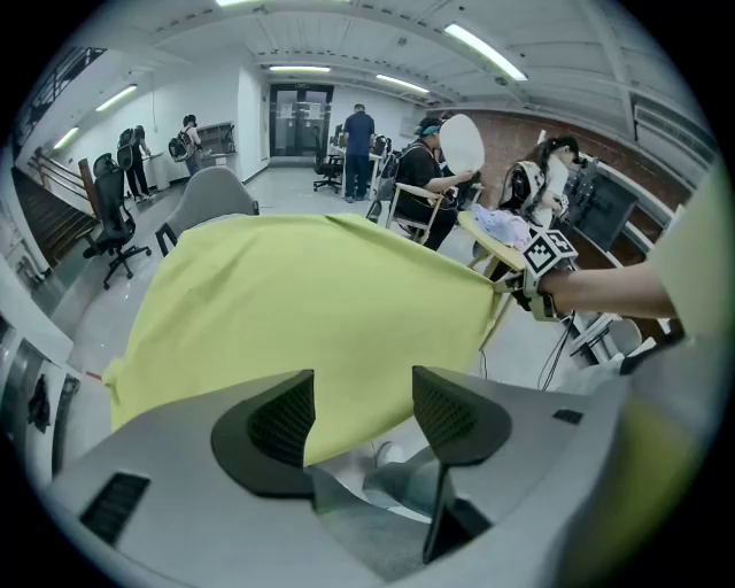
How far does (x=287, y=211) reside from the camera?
2092 millimetres

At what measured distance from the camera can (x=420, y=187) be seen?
1137 mm

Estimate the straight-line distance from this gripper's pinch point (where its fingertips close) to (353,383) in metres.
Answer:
0.14

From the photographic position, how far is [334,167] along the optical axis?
2660 mm

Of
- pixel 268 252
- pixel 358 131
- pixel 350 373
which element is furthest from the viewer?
pixel 358 131

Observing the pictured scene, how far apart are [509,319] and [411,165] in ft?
5.14

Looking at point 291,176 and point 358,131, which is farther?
point 291,176

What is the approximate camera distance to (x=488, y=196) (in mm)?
2895

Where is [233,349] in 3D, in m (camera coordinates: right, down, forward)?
(-0.207, 0.099, 0.227)

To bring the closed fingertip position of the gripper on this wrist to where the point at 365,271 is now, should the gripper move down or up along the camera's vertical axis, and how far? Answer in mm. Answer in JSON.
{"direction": "up", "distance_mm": 89}

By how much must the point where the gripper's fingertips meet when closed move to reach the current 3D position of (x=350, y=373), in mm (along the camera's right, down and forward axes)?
(-27, 72, 125)

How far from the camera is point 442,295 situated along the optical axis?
351 mm

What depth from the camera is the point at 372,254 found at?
438 mm

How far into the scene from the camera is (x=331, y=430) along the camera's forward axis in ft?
0.59

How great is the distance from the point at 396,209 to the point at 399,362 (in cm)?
136.1

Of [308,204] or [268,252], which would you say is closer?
[268,252]

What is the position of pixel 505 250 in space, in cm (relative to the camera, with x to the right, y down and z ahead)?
(55.2, -14.2, 55.2)

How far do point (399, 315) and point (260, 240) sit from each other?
16.15 inches

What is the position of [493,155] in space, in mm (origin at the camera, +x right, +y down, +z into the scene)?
(2668, -2726, 2529)

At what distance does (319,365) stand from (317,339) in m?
0.04

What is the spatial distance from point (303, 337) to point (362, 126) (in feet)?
8.92

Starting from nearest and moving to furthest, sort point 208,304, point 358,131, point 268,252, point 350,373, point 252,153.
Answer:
point 350,373 < point 208,304 < point 268,252 < point 358,131 < point 252,153

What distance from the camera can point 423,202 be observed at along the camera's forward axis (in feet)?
4.13

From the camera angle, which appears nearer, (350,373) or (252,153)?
(350,373)

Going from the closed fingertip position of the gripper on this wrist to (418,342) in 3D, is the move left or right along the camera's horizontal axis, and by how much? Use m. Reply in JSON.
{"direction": "right", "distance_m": 0.085}

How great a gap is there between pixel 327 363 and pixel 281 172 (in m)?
5.09

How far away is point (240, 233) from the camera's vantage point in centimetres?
43.4
